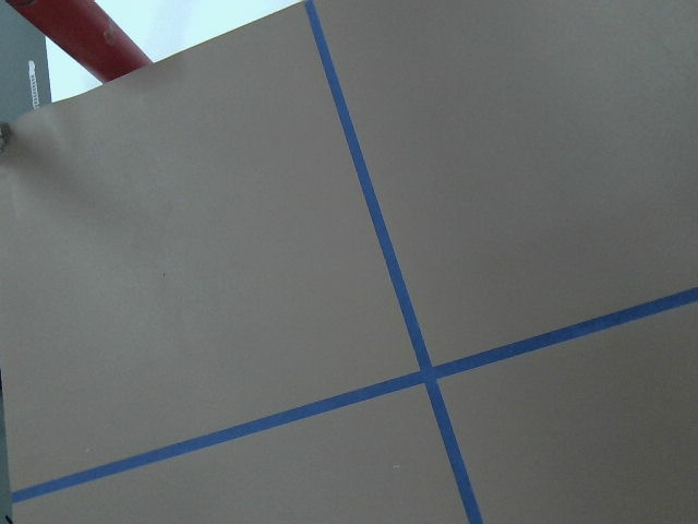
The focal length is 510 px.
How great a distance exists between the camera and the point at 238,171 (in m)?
0.491

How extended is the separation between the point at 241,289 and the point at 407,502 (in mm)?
225

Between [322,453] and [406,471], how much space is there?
68 millimetres

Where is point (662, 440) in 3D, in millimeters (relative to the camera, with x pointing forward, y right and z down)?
(358, 222, 124)

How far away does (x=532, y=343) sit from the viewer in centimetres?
39.3

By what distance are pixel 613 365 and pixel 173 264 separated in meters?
0.385

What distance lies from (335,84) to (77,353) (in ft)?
1.165

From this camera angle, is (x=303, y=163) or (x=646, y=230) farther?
(x=303, y=163)

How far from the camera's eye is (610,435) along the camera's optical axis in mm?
366

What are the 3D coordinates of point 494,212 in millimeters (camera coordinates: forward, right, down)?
(426, 122, -44)

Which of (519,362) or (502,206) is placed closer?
(519,362)

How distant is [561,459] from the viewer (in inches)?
14.53

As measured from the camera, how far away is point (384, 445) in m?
0.399

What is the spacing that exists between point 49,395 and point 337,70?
41.4 centimetres

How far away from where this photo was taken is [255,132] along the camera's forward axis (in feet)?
1.632

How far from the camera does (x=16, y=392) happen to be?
1.590 feet

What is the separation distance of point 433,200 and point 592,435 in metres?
0.220

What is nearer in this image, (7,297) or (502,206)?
(502,206)

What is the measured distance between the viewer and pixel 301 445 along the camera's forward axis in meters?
0.413

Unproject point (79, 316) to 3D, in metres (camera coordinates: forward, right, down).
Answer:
(0.490, -0.262, 0.049)

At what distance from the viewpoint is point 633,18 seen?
0.442 metres

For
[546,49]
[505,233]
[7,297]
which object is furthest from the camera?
[7,297]

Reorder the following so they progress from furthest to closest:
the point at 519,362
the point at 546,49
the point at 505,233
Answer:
the point at 546,49 > the point at 505,233 > the point at 519,362
